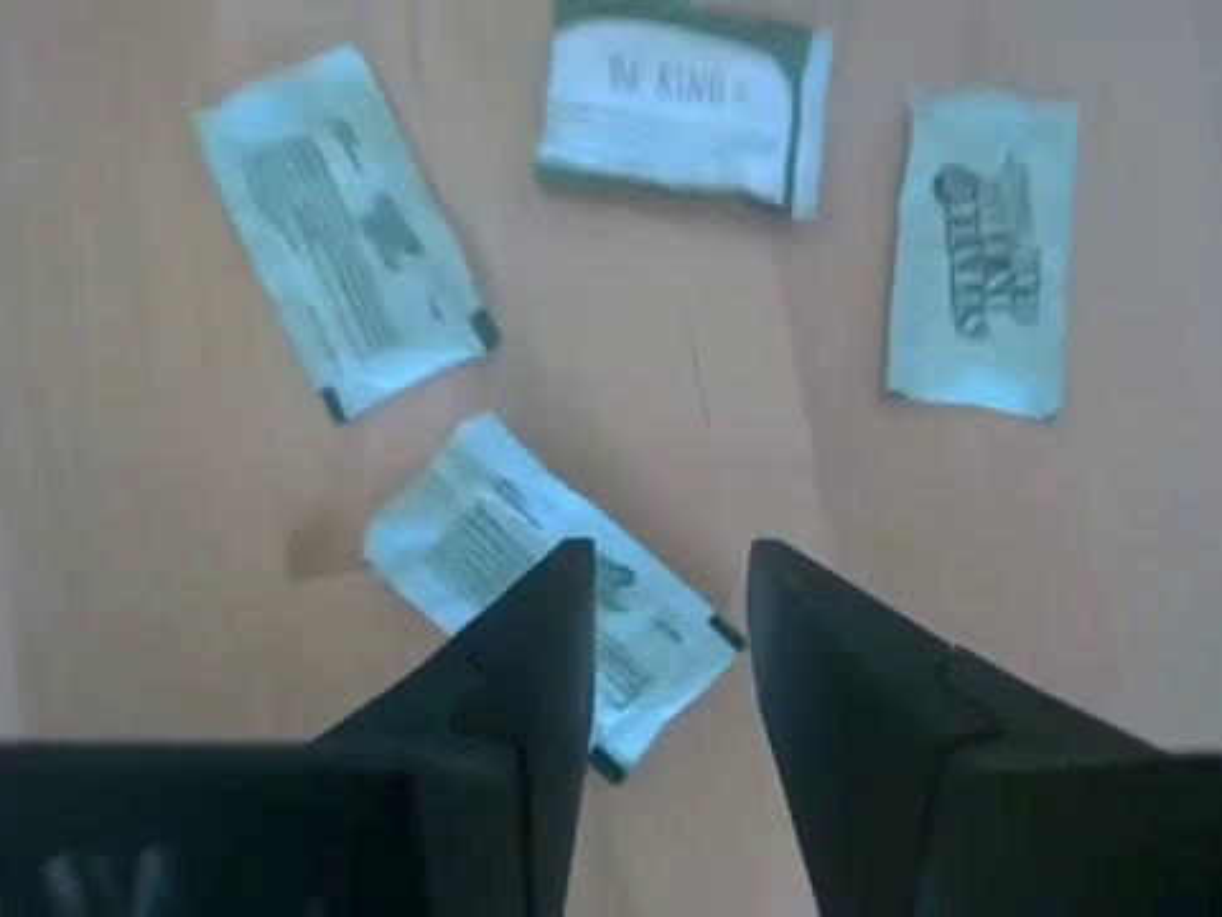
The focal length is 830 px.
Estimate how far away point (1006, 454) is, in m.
0.151
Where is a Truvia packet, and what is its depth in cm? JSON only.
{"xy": [329, 199], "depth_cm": 14.6}
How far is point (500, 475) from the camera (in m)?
0.143
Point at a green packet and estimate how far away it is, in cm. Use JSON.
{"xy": [686, 87], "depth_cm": 15.2}
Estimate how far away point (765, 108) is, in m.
0.153
